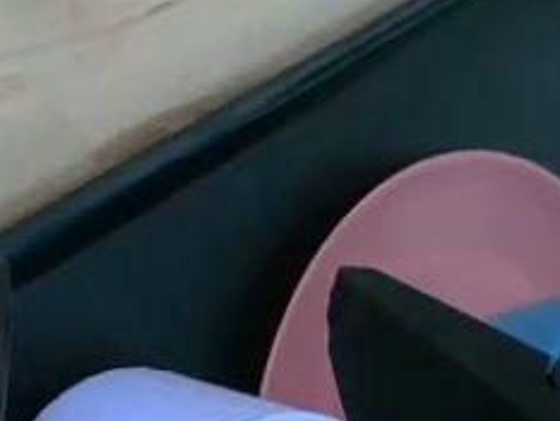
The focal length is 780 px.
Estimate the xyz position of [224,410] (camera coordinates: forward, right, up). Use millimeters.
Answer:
(194, -14, -48)

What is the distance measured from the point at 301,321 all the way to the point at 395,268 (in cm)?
6.0

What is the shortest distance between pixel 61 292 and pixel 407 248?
0.498 feet

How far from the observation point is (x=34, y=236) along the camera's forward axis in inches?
8.84

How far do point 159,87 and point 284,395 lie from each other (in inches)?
4.74

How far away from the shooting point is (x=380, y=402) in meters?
0.10

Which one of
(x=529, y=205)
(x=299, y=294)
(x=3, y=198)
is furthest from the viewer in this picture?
(x=529, y=205)

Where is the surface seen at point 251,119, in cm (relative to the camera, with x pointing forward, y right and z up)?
(28.1, -1.1, 3.3)

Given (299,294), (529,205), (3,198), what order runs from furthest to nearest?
(529,205)
(299,294)
(3,198)

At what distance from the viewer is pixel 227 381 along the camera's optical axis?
0.29m

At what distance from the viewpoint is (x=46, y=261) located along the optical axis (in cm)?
23.7

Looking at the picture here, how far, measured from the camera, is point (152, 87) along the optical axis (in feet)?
0.90

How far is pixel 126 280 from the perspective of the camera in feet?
0.86

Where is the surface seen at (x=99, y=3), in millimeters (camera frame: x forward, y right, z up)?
(259, -62, 71)

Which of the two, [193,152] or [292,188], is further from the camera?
[292,188]

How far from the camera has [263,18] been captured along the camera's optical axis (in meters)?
0.31

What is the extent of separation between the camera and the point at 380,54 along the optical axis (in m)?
0.34

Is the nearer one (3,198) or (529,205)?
(3,198)

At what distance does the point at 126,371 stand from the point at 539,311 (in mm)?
148

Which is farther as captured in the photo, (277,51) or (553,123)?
(553,123)

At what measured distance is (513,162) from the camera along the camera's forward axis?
36.1 centimetres

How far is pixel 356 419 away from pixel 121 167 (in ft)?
0.54

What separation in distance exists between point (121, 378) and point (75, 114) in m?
0.09
